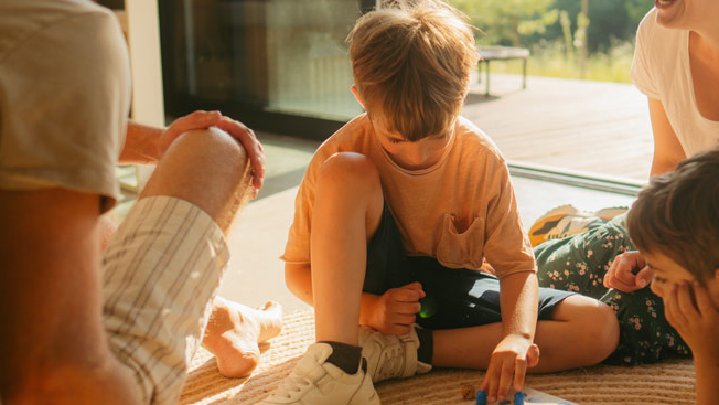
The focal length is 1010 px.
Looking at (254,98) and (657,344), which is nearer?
(657,344)

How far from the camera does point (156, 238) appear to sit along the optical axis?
111 centimetres

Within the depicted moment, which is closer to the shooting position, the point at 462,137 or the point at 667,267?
the point at 667,267

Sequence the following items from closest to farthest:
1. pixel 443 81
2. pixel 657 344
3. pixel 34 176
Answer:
1. pixel 34 176
2. pixel 443 81
3. pixel 657 344

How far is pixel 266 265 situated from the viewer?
2.43 m

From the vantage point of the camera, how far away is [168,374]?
1074 mm

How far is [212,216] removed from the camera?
46.0 inches

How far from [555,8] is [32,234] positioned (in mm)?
14255

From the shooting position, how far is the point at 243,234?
8.91 feet

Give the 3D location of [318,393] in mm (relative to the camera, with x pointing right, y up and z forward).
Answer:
(-54, -269, 1491)

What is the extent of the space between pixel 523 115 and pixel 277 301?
2.99m

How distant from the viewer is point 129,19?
3034 millimetres

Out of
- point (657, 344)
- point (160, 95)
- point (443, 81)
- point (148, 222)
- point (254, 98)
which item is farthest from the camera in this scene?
point (254, 98)

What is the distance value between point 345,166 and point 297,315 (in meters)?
0.61

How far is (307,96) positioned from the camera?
4072 mm

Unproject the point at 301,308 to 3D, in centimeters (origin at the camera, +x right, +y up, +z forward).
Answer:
(-11, -21, 213)

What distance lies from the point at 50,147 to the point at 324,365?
0.78 meters

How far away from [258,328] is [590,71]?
6.73 m

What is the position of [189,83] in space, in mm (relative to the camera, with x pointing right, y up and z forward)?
(-730, 525, 4570)

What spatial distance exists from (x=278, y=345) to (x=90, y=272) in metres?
1.08

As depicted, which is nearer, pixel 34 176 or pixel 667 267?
pixel 34 176

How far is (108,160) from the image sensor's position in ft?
2.71

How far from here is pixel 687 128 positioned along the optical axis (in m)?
1.73
